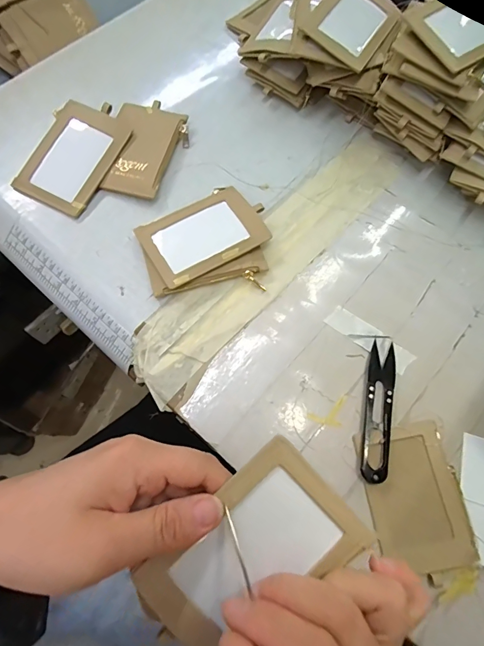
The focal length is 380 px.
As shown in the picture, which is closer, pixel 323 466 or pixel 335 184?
pixel 323 466

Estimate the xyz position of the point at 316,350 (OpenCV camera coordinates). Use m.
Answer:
(0.069, 0.025, 0.355)

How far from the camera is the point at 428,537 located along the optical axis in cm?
31.0

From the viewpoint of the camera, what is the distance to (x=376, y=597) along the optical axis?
0.579 ft

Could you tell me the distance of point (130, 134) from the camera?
382mm

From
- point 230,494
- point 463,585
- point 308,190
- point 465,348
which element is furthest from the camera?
point 308,190

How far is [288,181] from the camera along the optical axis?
0.41 m

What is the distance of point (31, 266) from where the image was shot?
36.6 cm

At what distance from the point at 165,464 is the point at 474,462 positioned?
0.28 metres

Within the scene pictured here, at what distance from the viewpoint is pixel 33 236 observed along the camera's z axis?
1.192 feet

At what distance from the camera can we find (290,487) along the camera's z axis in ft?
0.66

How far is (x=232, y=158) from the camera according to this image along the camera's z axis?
410mm

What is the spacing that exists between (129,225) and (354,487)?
1.035 feet

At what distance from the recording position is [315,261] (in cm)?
38.1

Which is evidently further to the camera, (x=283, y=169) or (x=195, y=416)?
(x=283, y=169)

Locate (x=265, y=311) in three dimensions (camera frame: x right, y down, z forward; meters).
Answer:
(0.022, -0.012, 0.362)

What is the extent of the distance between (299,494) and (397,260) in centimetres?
27.2

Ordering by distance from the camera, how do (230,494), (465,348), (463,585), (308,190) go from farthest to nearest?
(308,190) > (465,348) > (463,585) > (230,494)

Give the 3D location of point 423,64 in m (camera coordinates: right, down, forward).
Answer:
(0.165, -0.234, 0.339)

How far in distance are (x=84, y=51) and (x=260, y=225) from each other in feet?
1.00

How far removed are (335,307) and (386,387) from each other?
8.6cm

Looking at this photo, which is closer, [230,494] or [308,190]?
[230,494]

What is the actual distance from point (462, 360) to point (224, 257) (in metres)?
0.24
